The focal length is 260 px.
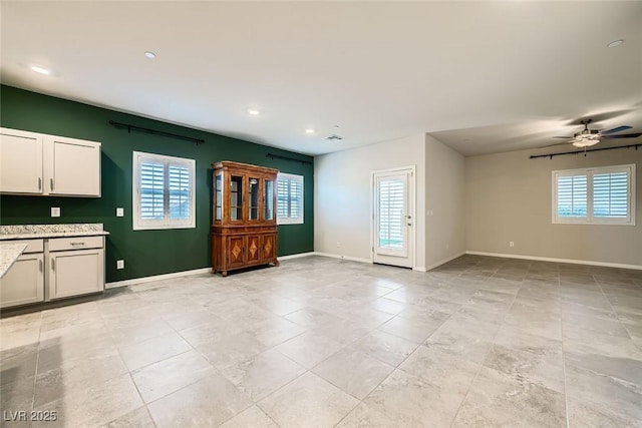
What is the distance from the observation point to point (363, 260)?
6398 millimetres

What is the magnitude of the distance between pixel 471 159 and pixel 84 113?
8608 millimetres

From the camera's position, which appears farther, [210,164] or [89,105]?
[210,164]

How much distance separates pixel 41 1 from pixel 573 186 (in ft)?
29.8

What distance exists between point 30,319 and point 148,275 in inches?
62.1

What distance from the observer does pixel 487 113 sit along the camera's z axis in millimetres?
4168

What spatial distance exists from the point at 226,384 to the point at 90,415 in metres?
0.75

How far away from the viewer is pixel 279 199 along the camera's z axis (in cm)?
666

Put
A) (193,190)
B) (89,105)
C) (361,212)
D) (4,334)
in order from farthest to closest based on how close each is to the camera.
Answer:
(361,212) > (193,190) > (89,105) > (4,334)

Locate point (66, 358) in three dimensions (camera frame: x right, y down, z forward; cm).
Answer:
(-208, 118, 215)

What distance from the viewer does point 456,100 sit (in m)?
3.70

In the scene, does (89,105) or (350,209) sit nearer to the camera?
(89,105)

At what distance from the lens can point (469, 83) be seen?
3.21 metres

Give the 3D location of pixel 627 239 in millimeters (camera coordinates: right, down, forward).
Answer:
(6506, 532, 5586)

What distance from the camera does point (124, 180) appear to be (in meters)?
4.23

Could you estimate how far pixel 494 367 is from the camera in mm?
2039

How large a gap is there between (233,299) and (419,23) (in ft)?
12.2

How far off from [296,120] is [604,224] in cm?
704

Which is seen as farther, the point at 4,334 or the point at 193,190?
the point at 193,190

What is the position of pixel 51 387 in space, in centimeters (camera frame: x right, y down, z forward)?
(-183, 118, 179)

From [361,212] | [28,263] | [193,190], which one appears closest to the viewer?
[28,263]

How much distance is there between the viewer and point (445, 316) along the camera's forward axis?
9.96 ft

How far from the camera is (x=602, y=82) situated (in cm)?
318
